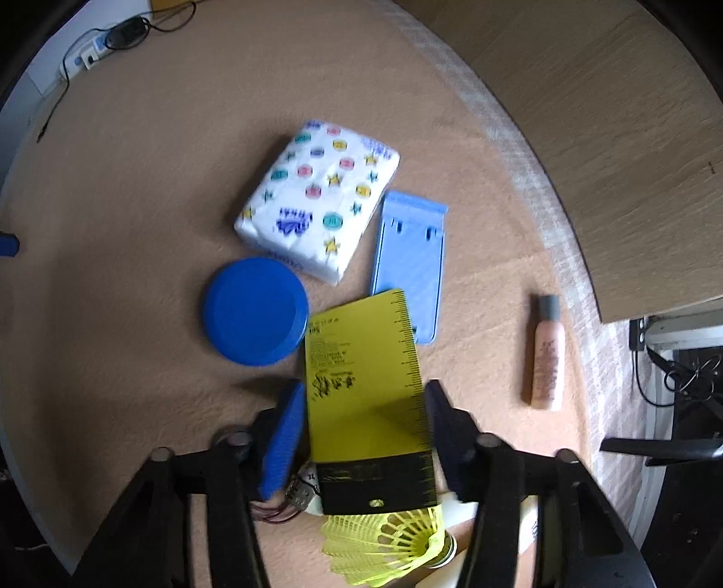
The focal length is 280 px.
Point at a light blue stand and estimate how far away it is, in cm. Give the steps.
Position in the image: (410, 266)
Edges: (372, 264), (443, 271)
Span in the image = sqrt((443 - 372)^2 + (271 - 264)^2) = 71 px
Physical span ≈ 3.8 cm
Depth = focal length * physical span / span in the image = 280 * 3.8 / 71 = 15.0 cm
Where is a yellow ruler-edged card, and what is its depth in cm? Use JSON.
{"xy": [362, 357], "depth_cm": 11.8}
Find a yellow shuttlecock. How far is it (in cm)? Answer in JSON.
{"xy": [384, 538], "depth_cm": 11.4}
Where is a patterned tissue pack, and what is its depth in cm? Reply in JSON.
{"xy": [316, 198], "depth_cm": 11.2}
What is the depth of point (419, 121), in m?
0.16
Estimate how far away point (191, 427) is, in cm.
11.6
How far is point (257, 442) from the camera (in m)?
0.08
